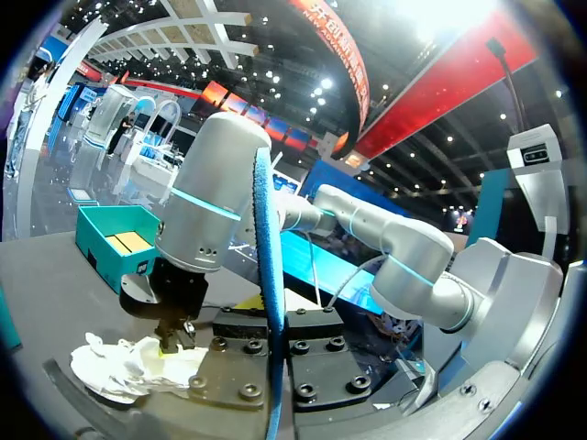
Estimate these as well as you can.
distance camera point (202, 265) It's roughly 19.9 cm from the lens.
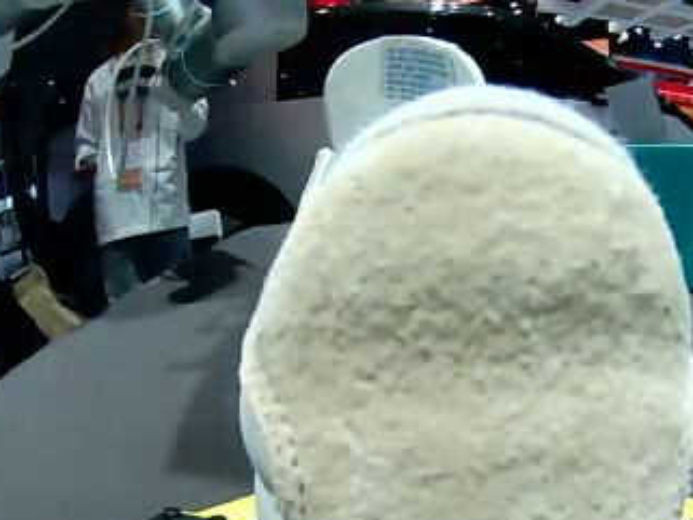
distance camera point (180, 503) It's roughly 16.1 cm from the lens.
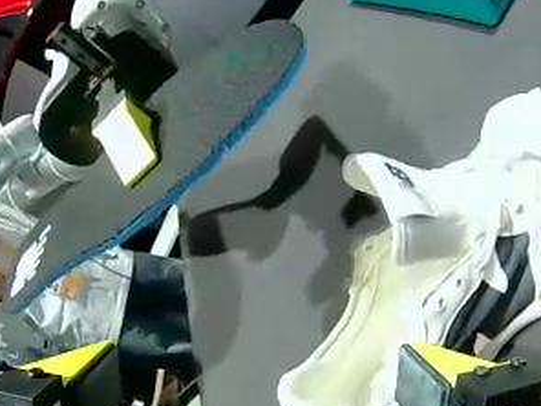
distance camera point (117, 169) It's roughly 17.8 cm from the lens.
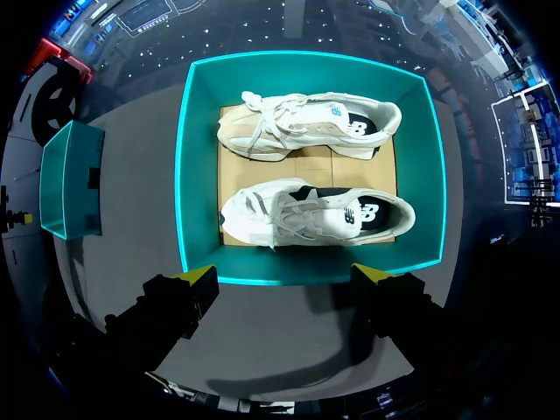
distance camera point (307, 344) It's roughly 34.4 cm from the lens.
